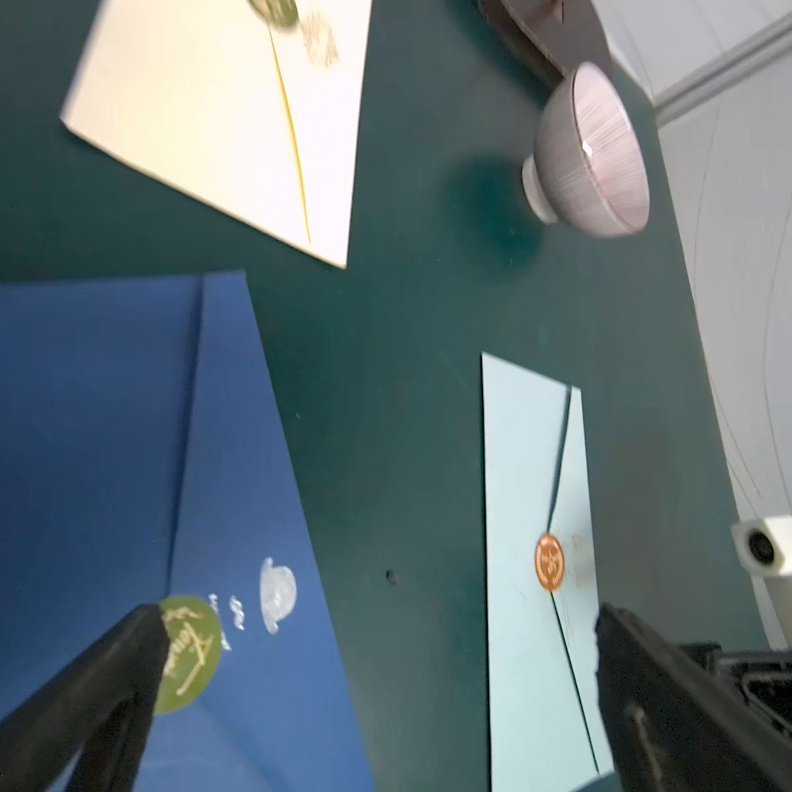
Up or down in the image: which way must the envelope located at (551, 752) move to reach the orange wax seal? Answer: up
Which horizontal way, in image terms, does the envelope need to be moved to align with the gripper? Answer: left
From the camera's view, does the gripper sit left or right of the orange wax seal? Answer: left
